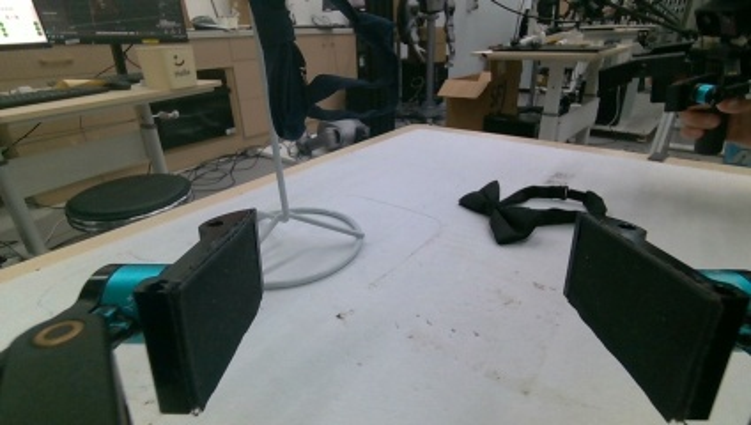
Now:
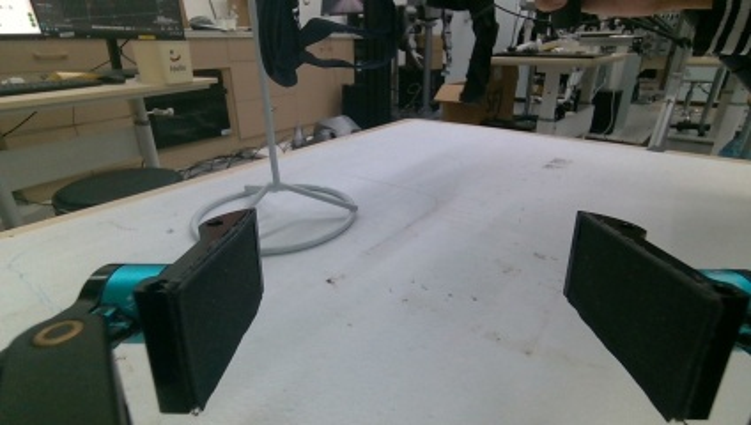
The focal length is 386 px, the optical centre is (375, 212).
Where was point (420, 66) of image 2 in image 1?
[423, 59]
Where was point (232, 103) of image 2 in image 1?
[236, 102]
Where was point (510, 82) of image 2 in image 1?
[514, 75]
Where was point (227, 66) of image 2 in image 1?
[230, 65]
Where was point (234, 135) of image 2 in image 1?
[239, 134]
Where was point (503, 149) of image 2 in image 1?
[506, 162]
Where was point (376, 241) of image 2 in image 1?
[382, 271]
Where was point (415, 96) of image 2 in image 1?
[418, 90]
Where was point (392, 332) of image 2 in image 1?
[399, 371]
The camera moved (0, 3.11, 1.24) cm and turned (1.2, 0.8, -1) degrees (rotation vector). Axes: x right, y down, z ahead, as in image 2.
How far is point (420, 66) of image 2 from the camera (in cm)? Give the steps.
Match in image 1: (423, 59)
Lens distortion: small
Without the rotation = (423, 59) rotated by (-1.2, -0.8, 1) degrees = (420, 69)
Parallax in y = 69 - 66 = 3 px, too small to triangulate
Estimated depth ≈ 348.1 cm
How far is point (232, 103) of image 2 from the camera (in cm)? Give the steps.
Match in image 1: (236, 102)
Lens distortion: small
Without the rotation = (236, 102) rotated by (-1.2, -0.8, 1) degrees = (233, 108)
Parallax in y = 108 - 103 = 5 px, too small to triangulate
Estimated depth ≈ 272.5 cm
